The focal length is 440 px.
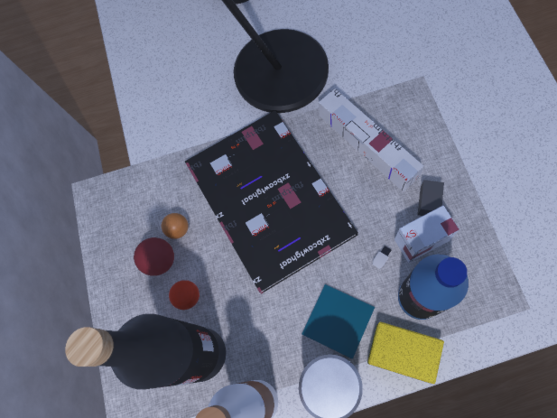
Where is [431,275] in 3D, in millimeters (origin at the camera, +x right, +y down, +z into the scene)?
(168, 73, 466)

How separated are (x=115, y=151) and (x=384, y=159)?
1102 mm

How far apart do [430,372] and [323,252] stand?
21.8cm

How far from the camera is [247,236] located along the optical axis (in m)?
0.663

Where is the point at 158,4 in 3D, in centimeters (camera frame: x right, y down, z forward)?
(-22.3, -38.1, 85.7)

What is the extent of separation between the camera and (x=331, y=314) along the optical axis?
0.618 m

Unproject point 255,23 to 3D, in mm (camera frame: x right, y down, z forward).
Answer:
(-39, -336, 815)

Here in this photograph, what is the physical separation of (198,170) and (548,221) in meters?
0.541

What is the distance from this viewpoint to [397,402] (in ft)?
3.686

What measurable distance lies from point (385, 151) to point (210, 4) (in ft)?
1.478

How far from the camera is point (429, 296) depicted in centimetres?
47.7

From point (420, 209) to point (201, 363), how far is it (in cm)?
36.9

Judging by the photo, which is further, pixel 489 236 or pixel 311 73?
pixel 311 73

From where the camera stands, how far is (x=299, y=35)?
77.2 cm

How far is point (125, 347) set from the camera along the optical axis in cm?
38.1

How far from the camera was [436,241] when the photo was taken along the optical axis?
0.578 metres

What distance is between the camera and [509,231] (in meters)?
0.629

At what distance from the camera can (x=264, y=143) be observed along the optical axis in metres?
0.713

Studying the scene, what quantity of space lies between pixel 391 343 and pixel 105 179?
1.713ft
